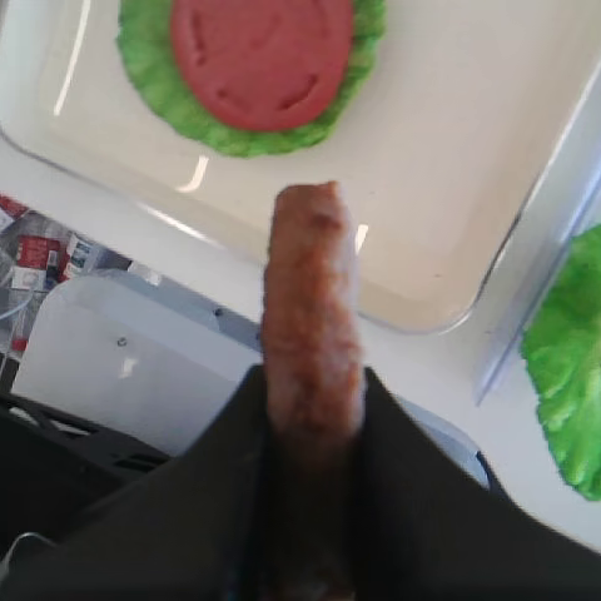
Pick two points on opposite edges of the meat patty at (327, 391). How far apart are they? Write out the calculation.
Real size ≈ 1.5 cm
Opposite edges: (267, 391), (363, 391)
Apparent size = 363 - 267 = 96 px
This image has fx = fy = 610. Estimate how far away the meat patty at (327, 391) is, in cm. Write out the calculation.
Distance from the camera = focal length × real size / apparent size = 610 × 1.5 / 96 = 9.5 cm
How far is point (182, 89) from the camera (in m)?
0.28
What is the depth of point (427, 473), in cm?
7.9
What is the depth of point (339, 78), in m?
0.26
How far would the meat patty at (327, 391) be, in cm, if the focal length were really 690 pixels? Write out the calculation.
Distance from the camera = focal length × real size / apparent size = 690 × 1.5 / 96 = 10.8 cm
